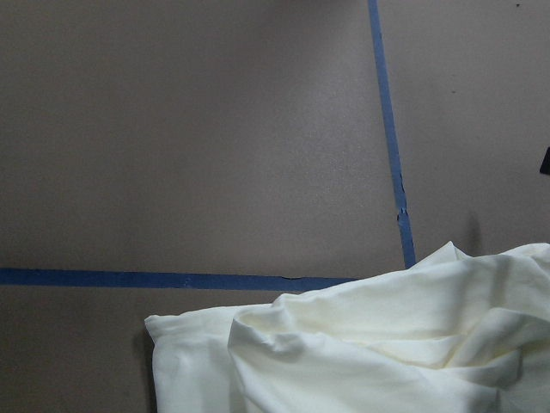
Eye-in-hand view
Input: camera to the spot at (228, 75) distance pls
A. 11 centimetres
B. 33 centimetres
C. 56 centimetres
D. 19 centimetres
Output: B. 33 centimetres
Input: So how far away from us is the spot at (8, 382) in this picture?
A. 22 centimetres
B. 43 centimetres
C. 11 centimetres
D. 6 centimetres
Output: A. 22 centimetres
Input: Distance of the spot at (262, 343) from the lens?
A. 74 centimetres
B. 24 centimetres
C. 42 centimetres
Output: B. 24 centimetres
Input: Measure how far the spot at (272, 157) and the spot at (45, 62) are from each other.
A. 13 centimetres
B. 18 centimetres
Output: B. 18 centimetres
Input: how far away is the spot at (272, 157) from the camera in this shot
A. 17 centimetres
B. 31 centimetres
Output: B. 31 centimetres
Input: For this image, determine the depth of the spot at (120, 373).
A. 44 centimetres
B. 23 centimetres
Output: B. 23 centimetres
Input: how far away is the spot at (8, 382) from the spot at (228, 75)
A. 14 centimetres
B. 7 centimetres
C. 47 centimetres
D. 26 centimetres
Output: D. 26 centimetres
